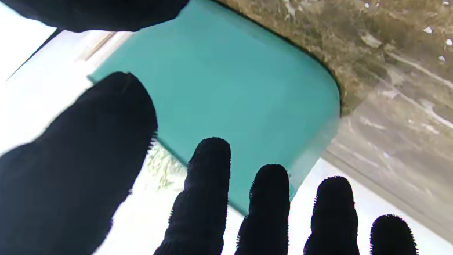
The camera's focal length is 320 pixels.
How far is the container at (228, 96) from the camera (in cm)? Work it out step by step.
True size ≈ 14.5 cm
Edges: (173, 157), (277, 35)
Size in pixels = √((277 − 173)² + (157 − 35)²) = 160 px
Distance = focal length × true size / size in pixels = 320 × 14.5 / 160 = 29.0 cm
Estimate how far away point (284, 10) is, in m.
0.257
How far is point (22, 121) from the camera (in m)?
0.871
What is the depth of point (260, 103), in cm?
27.3
